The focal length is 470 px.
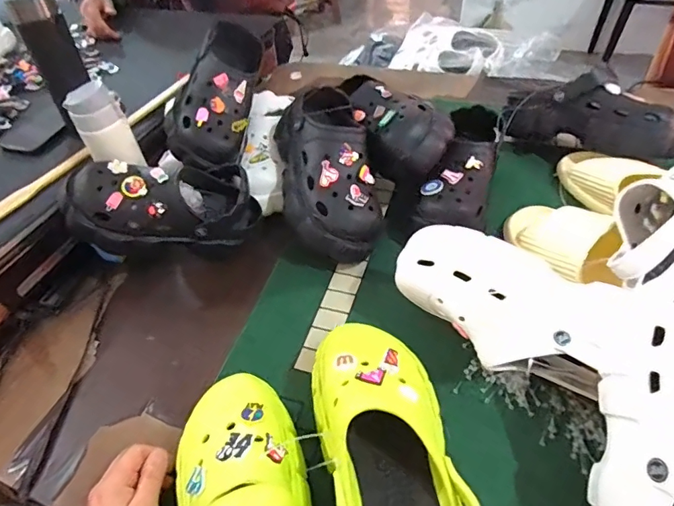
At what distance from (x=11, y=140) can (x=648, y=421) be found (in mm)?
913

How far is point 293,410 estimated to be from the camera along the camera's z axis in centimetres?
50.3

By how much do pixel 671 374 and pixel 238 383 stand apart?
35.2 cm

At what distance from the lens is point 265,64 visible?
3.409 feet

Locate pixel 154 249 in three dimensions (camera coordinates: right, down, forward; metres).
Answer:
(-0.275, -0.005, 0.687)

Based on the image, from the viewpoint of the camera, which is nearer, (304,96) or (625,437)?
(625,437)

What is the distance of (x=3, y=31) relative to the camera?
3.112 feet

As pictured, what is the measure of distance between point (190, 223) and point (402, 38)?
2.938ft

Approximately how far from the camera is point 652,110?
669mm

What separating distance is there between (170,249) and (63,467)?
31.4 centimetres

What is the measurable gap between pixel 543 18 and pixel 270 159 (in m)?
2.320

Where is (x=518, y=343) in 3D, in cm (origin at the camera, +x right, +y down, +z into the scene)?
(17.1, 8.6, 45.5)

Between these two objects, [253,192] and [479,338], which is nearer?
[479,338]

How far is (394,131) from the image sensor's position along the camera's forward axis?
63.9 cm

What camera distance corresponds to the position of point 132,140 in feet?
2.157

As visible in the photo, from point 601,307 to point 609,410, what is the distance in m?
0.096

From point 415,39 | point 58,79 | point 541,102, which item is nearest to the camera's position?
point 58,79

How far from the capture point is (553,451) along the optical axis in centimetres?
46.2

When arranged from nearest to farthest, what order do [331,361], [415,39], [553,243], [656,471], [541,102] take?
[656,471] → [331,361] → [553,243] → [541,102] → [415,39]

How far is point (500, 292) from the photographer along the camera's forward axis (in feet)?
1.549

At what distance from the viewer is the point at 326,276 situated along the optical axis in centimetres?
63.4

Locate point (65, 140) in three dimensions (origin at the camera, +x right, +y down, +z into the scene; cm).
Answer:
(-44.0, -18.1, 72.9)

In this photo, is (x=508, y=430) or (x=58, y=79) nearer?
(x=508, y=430)
